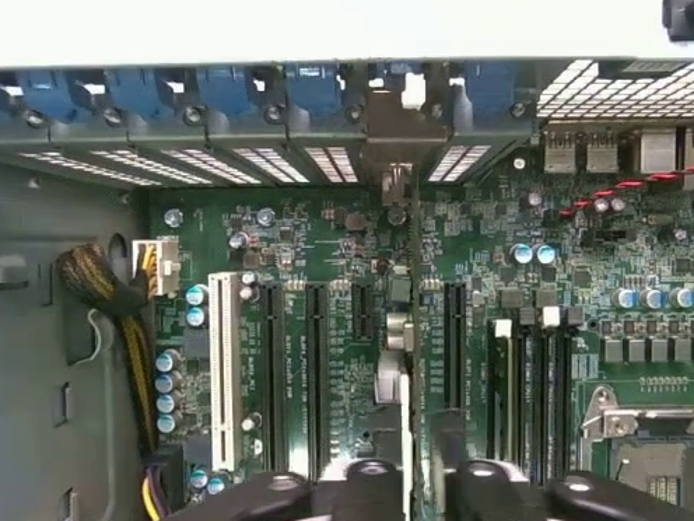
Question: What's the camera's distance to the spot at <686, 392>, in inches?
Answer: 9.4in

Question: The spot at <641, 241> from the spot at <530, 332>, distance, in inches?
Answer: 2.6in

Question: The spot at <641, 241> or the spot at <553, 42>, which one's closer?
Answer: The spot at <553, 42>

